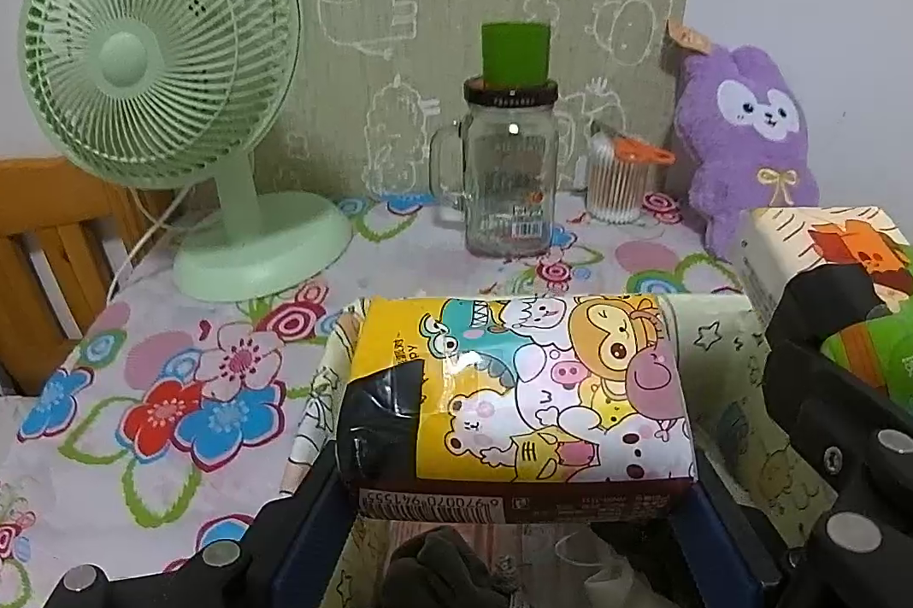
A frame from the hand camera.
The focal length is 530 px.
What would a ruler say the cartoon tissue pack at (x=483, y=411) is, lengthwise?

I'd guess 0.072m.

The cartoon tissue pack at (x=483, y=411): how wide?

0.049m

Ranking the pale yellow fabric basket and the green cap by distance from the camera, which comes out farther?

The green cap is further.

